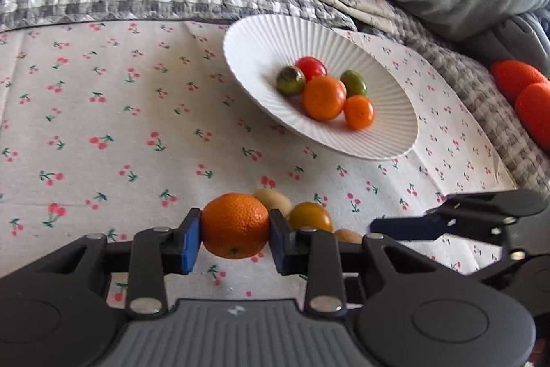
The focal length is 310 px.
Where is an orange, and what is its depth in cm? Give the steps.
Pixel: (233, 220)
Endpoints: (234, 193), (234, 258)
Span in the image = 258 − 193 = 65 px
Actual span ≈ 3.1 cm
Distance = focal length × actual span / span in the image = 310 × 3.1 / 65 = 14.8 cm
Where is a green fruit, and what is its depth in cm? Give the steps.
Pixel: (291, 81)
Endpoints: (291, 65), (291, 95)
Span in the image = 95 − 65 = 30 px
Actual span ≈ 2.8 cm
Distance = focal length × actual span / span in the image = 310 × 2.8 / 30 = 28.9 cm
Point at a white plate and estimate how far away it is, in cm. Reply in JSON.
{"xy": [258, 44], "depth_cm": 31.2}
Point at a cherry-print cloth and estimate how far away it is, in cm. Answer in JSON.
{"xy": [46, 137], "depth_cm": 20.3}
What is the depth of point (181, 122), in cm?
24.6
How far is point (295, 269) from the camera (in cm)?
10.0
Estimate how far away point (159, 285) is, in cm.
6.8
